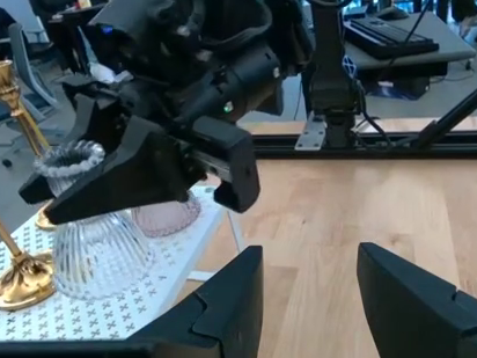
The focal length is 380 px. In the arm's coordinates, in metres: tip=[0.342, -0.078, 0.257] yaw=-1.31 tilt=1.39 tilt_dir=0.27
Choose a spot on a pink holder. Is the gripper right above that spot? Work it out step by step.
Pink holder: pixel (168, 216)
Where the gripper would land: below the picture
Gap right in the picture ~ -0.114 m
Gap up in the picture ~ 0.196 m
Picture right, in the arm's axes = (cos(yaw), sin(yaw)) = (cos(-1.31), sin(-1.31)) = (0.258, -0.966)
Picture up, in the arm's axes = (-sin(yaw), cos(yaw)) = (0.966, 0.258)
Move = gap right * picture right + gap up * picture up = -0.114 * (0.258, -0.966) + 0.196 * (0.966, 0.258) = (0.160, 0.161) m
Goal = tip + move = (0.342, -0.078) + (0.160, 0.161) = (0.502, 0.083) m
Length of the move = sqrt(0.160**2 + 0.161**2) = 0.227 m
Lined up (within 0.02 m)? 0.227 >= 0.02, so no
